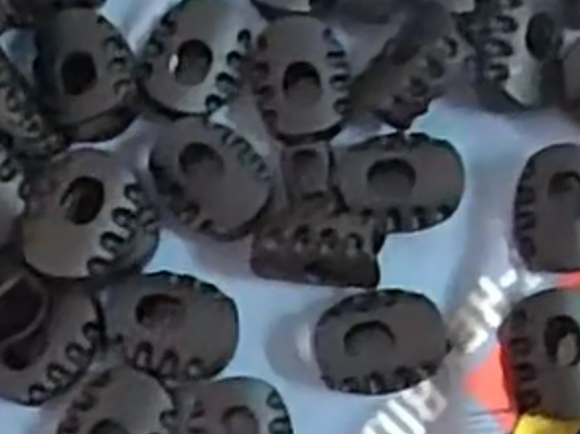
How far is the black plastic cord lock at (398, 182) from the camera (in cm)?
19.7
